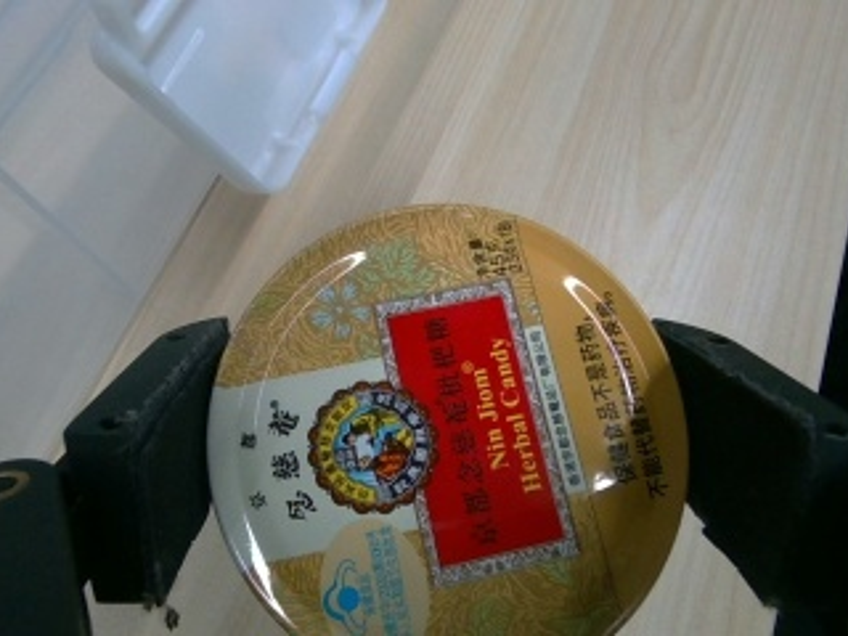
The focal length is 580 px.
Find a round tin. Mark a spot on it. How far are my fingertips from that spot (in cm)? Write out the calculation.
Where the fingertips would meet: at (436, 356), depth: about 11.4 cm
Round tin: at (446, 443), depth: about 7.8 cm
Forward = object depth - fingertip depth = 7.8 - 11.4 = -3.6 cm
Right of the fingertips: about -0.2 cm
Down from the fingertips: about 1.0 cm
Straight-line distance = sqrt(forward^2 + right^2 + down^2) = sqrt((-3.6)^2 + (-0.2)^2 + 1.0^2) = 3.7 cm
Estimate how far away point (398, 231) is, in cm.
8.3
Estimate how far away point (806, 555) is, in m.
0.067
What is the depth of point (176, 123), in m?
0.118
